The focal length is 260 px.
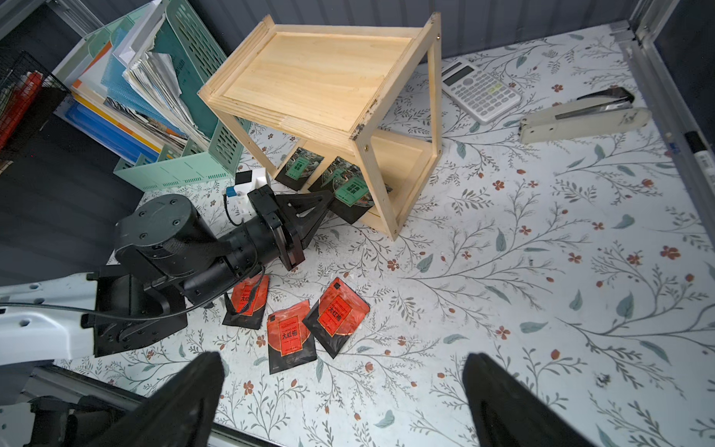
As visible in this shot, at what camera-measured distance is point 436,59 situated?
0.324 m

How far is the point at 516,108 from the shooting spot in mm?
481

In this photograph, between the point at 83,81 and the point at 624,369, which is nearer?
the point at 624,369

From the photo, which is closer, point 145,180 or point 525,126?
point 525,126

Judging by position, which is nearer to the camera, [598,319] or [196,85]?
[598,319]

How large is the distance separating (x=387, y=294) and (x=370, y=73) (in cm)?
28.7

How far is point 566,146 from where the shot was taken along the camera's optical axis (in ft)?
1.397

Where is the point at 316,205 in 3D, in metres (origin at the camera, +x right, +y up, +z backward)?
(-0.060, 0.024, -0.369)

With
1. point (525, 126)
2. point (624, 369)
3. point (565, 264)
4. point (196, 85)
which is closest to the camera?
point (624, 369)

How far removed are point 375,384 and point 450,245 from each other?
0.216 metres

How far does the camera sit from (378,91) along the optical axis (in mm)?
265

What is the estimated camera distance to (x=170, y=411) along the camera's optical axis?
0.064 metres

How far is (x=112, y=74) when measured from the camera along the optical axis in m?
0.471

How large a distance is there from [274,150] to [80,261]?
0.550 metres

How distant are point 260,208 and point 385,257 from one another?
21.8 cm

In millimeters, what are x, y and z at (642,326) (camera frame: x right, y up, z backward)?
(321, -108, -309)

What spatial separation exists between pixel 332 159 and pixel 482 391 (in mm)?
480

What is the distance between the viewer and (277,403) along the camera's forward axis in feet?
1.254

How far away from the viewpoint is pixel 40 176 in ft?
1.788

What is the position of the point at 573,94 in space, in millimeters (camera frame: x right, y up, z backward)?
(371, 208, -459)

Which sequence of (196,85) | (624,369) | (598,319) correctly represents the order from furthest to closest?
(196,85), (598,319), (624,369)

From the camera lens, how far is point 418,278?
0.402 meters
